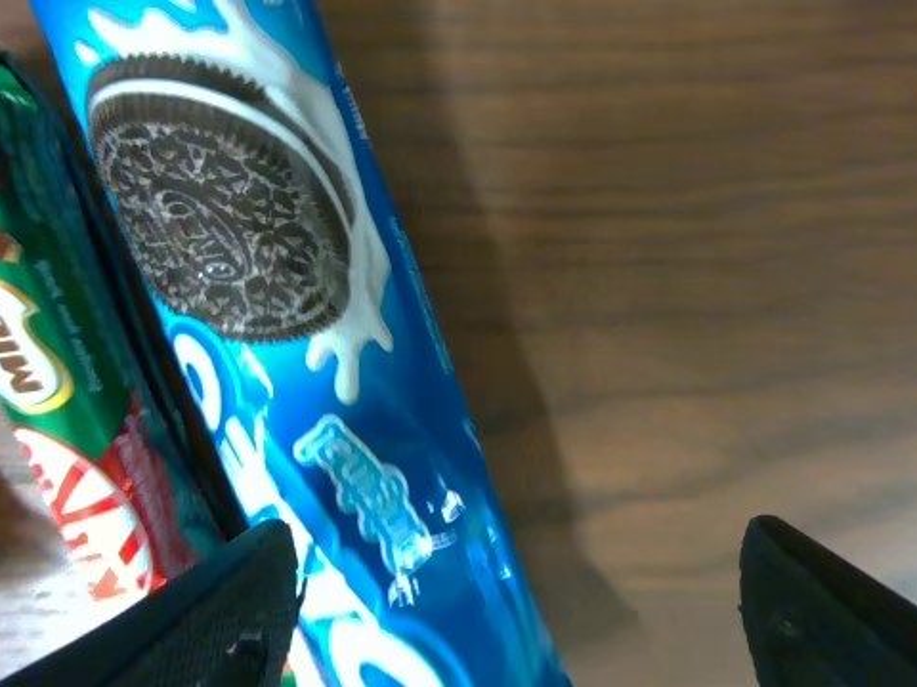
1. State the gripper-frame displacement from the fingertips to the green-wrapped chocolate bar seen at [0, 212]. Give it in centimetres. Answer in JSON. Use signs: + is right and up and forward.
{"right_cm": -9.1, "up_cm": 4.7, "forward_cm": 3.6}
